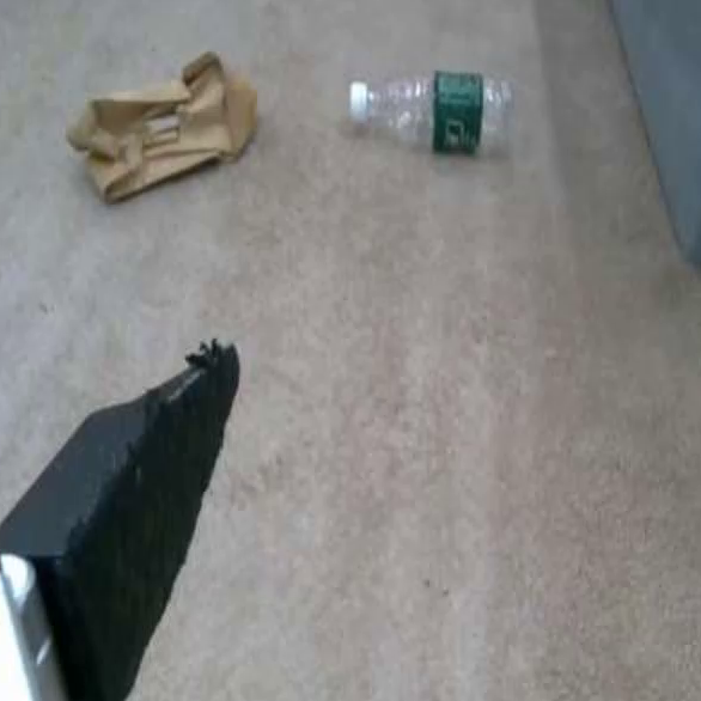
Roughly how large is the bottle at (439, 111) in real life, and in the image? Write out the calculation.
Actual size ~ 17.4 cm
Endpoints: (350, 108), (510, 114)
Apparent size = sqrt((510 - 350)**2 + (114 - 108)**2) = 160 px
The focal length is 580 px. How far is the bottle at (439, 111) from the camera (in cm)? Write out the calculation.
Distance = focal length * actual size / apparent size = 580 * 17.4 / 160 = 63.1 cm
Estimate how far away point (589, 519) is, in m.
0.42
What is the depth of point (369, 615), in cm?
36.6
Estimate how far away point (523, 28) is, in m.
0.84
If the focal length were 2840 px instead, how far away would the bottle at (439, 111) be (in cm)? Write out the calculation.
Distance = focal length * actual size / apparent size = 2840 * 17.4 / 160 = 308.8 cm
